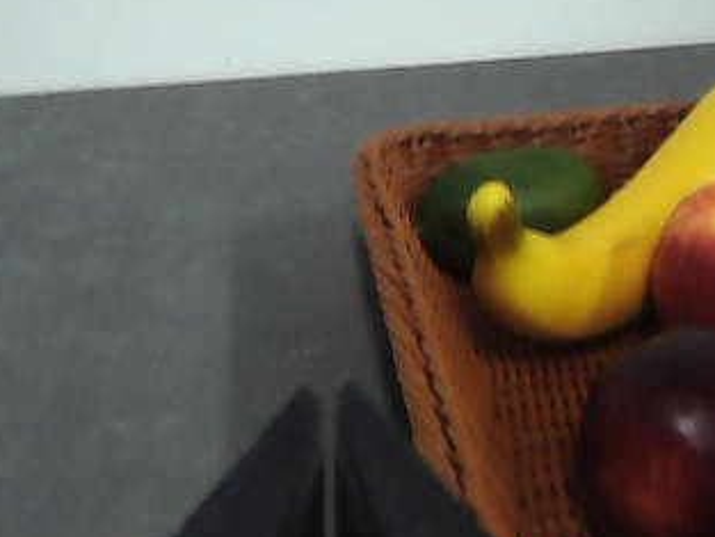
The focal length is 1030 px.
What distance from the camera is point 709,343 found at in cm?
30.1

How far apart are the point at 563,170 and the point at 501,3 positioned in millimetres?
328

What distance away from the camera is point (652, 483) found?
0.961 feet

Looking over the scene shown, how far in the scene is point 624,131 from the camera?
47.8 cm

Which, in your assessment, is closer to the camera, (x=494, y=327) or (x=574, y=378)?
(x=574, y=378)

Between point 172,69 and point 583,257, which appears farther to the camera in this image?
point 172,69

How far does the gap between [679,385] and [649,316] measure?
112mm

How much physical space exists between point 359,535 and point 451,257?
34.2 cm

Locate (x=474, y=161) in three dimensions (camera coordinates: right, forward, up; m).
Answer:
(0.050, 0.442, 0.046)

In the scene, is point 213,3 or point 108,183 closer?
point 108,183

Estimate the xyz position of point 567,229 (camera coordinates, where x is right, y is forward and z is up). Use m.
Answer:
(0.081, 0.401, 0.015)

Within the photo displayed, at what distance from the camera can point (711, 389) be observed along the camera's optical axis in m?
0.290

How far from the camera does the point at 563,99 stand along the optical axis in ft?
2.193

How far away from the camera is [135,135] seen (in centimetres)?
64.8

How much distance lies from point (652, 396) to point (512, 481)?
65 mm

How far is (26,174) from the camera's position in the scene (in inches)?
23.62

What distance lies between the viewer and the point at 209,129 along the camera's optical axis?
2.135 feet
